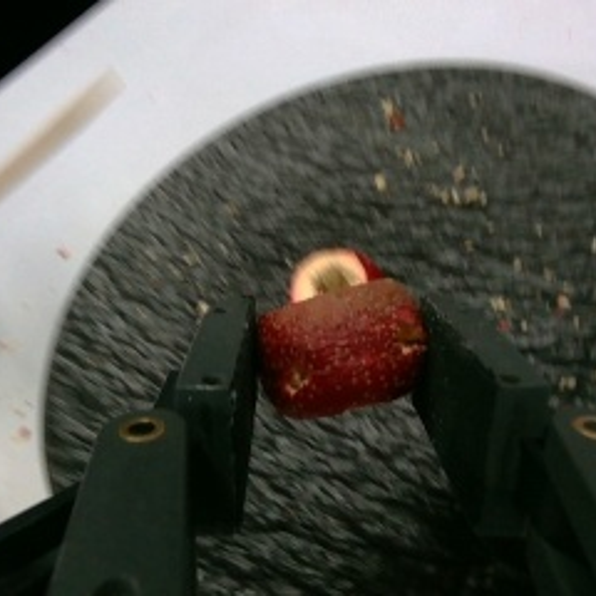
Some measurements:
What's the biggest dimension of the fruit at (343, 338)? I make the fruit at (343, 338) about 0.029 m.
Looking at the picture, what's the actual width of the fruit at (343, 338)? It measures about 0.020 m.
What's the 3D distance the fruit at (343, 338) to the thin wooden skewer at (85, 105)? Roughly 0.337 m.
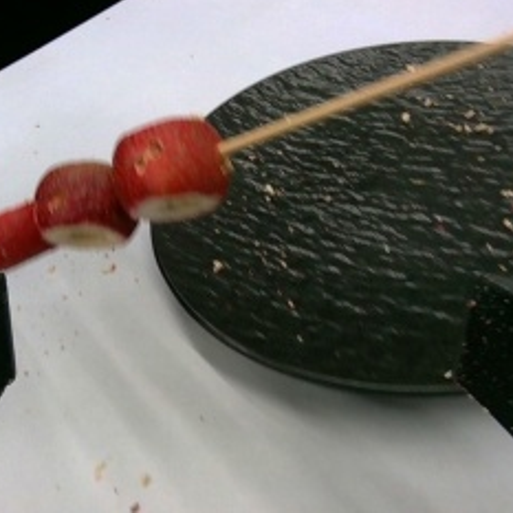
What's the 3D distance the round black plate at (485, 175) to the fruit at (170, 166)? Roughly 0.156 m.
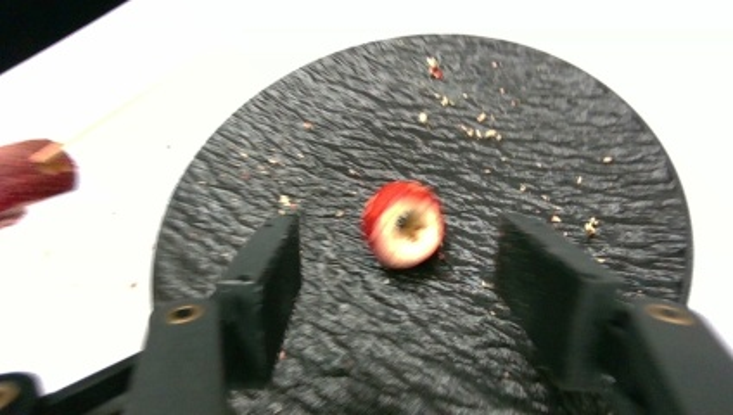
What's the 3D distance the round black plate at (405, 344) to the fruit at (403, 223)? Roughly 0.043 m.
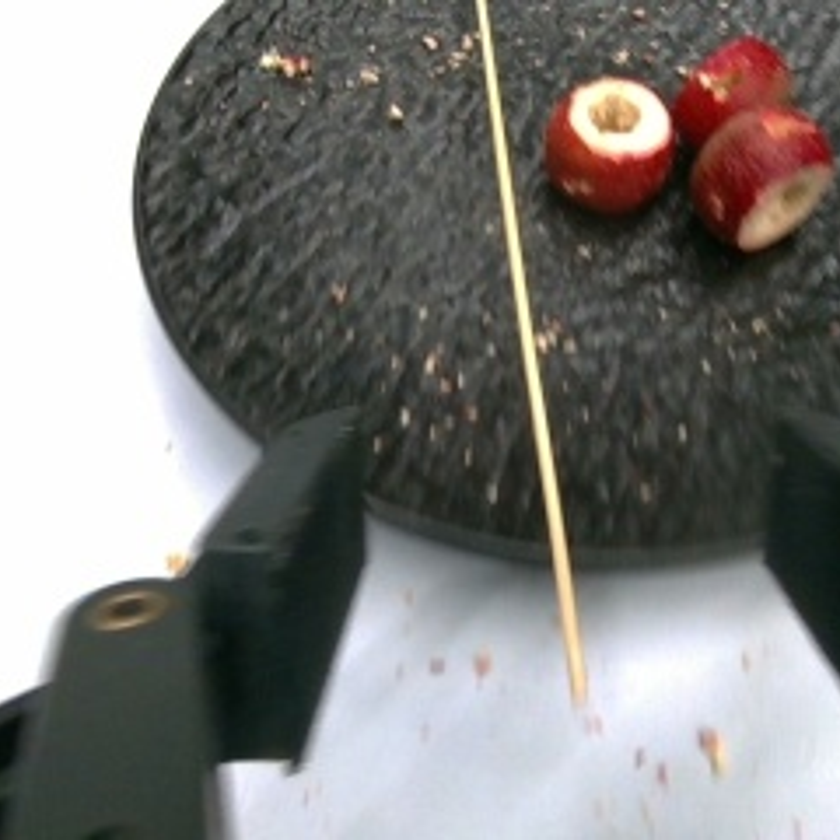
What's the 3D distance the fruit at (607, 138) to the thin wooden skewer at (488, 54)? Roughly 0.057 m.
